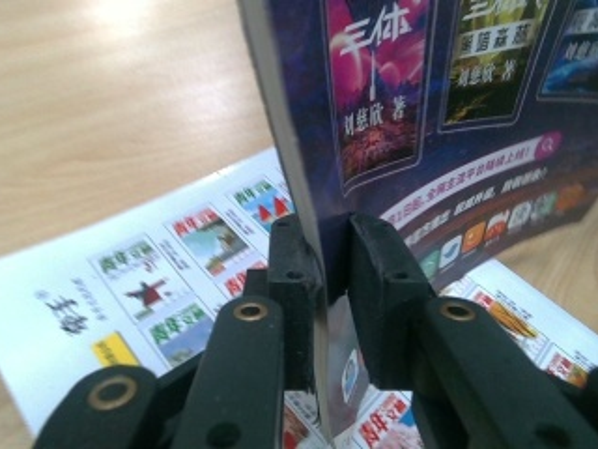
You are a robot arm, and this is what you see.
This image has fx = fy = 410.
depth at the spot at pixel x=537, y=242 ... 0.23 metres
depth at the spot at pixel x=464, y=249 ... 0.17 metres
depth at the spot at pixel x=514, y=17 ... 0.10 metres
